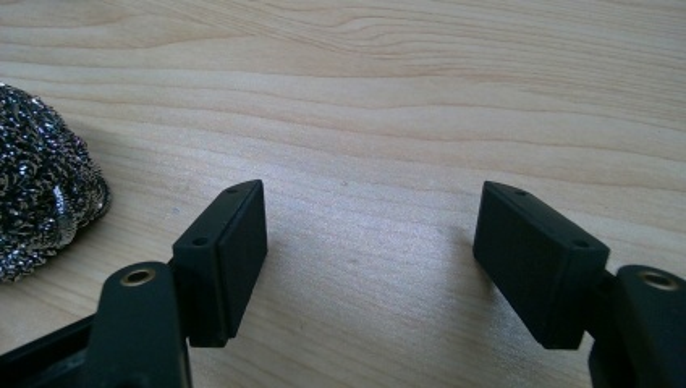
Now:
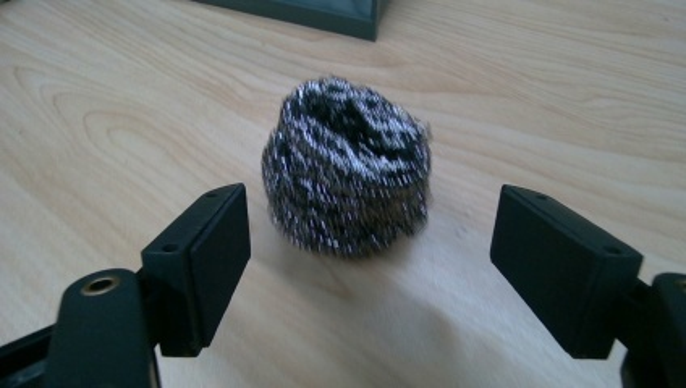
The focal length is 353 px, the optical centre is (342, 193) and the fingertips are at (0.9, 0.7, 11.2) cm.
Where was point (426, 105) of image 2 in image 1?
[150, 63]
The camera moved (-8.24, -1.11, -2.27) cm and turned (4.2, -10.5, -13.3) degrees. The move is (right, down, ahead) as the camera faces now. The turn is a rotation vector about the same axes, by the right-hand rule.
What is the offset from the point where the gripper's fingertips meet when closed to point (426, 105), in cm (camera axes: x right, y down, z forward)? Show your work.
Match in image 1: (150, 63)
Lens distortion: small
Corrected for the turn = (150, 63) rotated by (-4.2, 10.5, 13.3) degrees = (258, 70)
Parallax in x = 258 - 426 = -168 px
Pixels from centre = 258 - 342 = -84 px
Depth = (focal length · move right - pixels from centre · move ahead) / parallax = (353 · (-8.24) - (-84) · (-2.27)) / (-168) = (-2908.72 - 190.68) / (-168) = -3099.4 / (-168) = 18.4 cm
Right of the camera = (x - centre x) · depth / focal length = (426 - 342) · 18.4 / 353 = 4.4 cm
Down from the camera = (y - centre y) · depth / focal length = (105 - 193) · 18.4 / 353 = -4.6 cm
From the fingertips = (right, down, depth) - fingertips = (4.4, -4.6, 18.4) - (0.9, 0.7, 11.2) = (3.5, -5.3, 7.2) cm
Between the fingers? no
